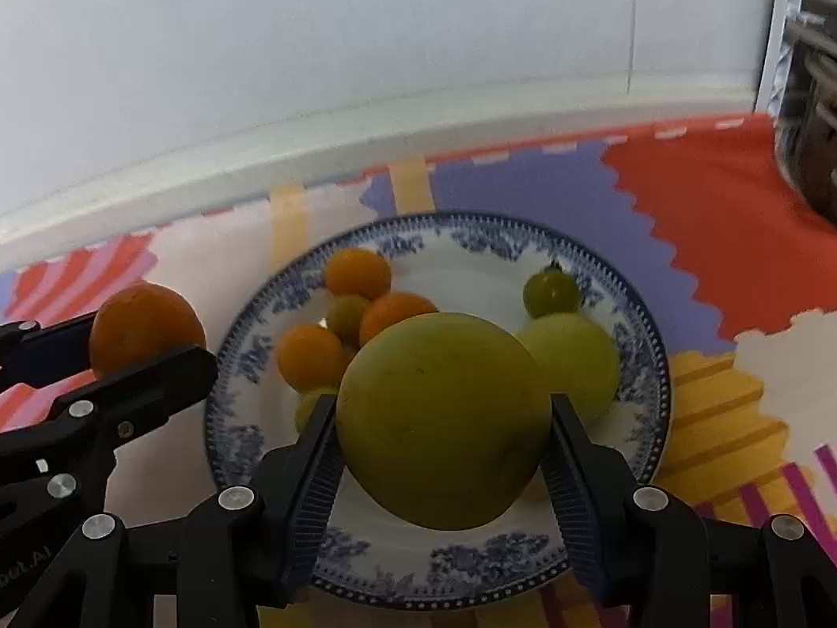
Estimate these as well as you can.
estimated width of the yellow-green fruit located at 441,402:
1.7 inches
nearest to cam (the blue-and-white plate located at 472,262|the yellow-green fruit located at 441,402):
the yellow-green fruit
dist the blue-and-white plate located at 472,262 to the yellow-green fruit located at 441,402:
7.3 inches
